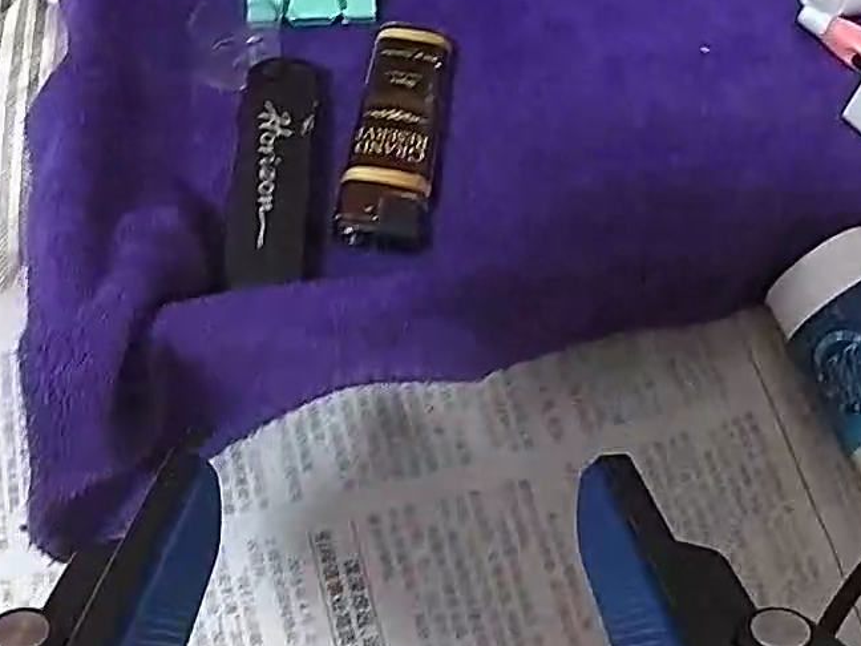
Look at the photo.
**Is the brown-gold lighter too wide for the jaws at an opening of 4 centimetres? Write 1 for yes and 0 for no.**
0

**Compared to the purple towel at x=645, y=153, is the brown-gold lighter more to the left or to the right in this photo?**
left

